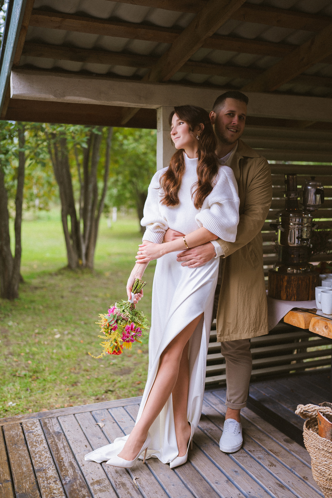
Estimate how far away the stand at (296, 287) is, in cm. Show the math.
Endpoints: (268, 281), (318, 284)
Real span ≈ 27.9 cm
Span in the image = √((318 - 268)² + (284 - 281)²) = 50 px
Focal length ≈ 480 px
Distance from the camera = focal length · real span / span in the image = 480 · 27.9 / 50 = 267.8 cm
